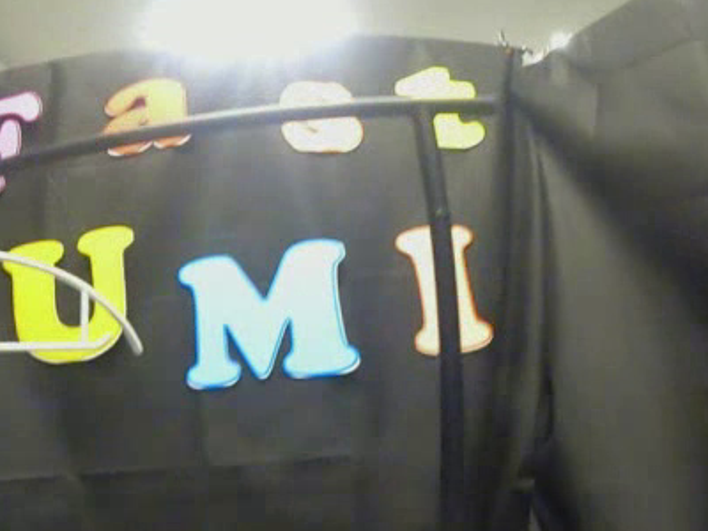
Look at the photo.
**Depth to the surface at (535, 227), please. (Unit: centimetres)**
111.4 centimetres

**How far off is the surface at (213, 262) from whoever took this picture? (Unit: centimetres)**
108.2 centimetres

**What's the camera depth reading for the surface at (30, 337)? (Unit: centimetres)**
96.7 centimetres

**How much distance separates the camera from the surface at (703, 420)? (Unit: centimetres)**
69.8 centimetres

